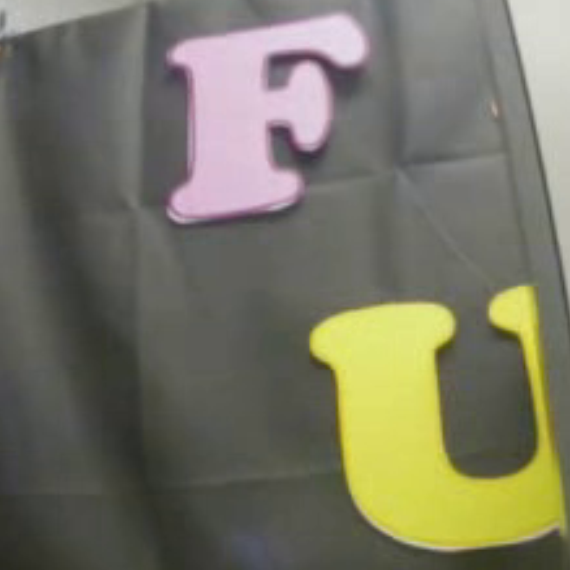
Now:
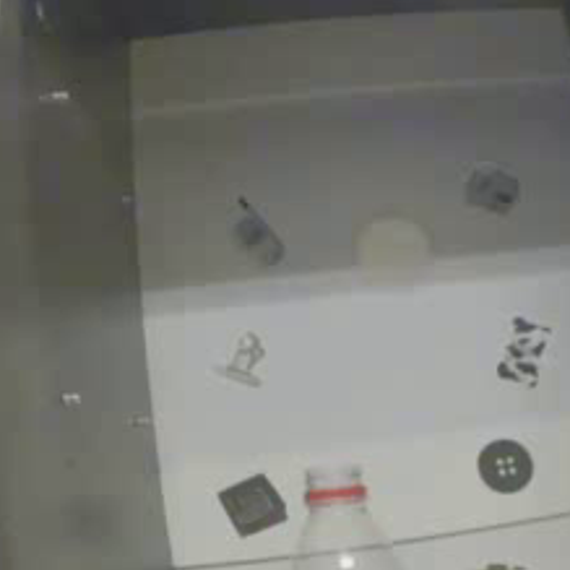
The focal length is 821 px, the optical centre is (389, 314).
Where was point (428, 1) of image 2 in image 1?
out of view
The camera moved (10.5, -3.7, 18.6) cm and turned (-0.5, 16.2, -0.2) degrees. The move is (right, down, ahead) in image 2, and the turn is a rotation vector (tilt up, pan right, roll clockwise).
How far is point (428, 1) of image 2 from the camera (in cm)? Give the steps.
In image 1: out of view, so can't triangulate
Depth ≈ 62.2 cm
